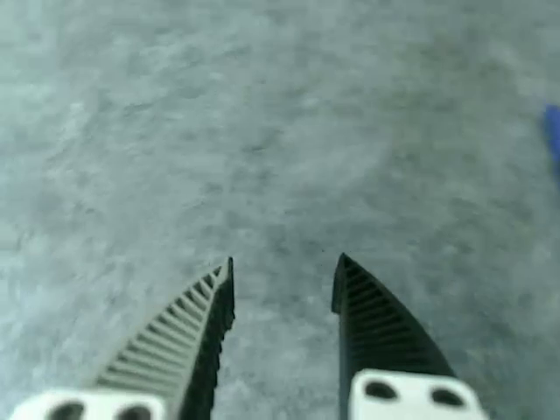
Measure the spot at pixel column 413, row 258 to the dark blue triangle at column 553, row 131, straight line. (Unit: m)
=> roughly 0.071 metres
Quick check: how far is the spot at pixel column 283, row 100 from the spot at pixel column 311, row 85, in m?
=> roughly 0.013 metres
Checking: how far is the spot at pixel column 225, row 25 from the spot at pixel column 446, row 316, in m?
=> roughly 0.147 metres
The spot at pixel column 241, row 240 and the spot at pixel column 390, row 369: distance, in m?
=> roughly 0.089 metres
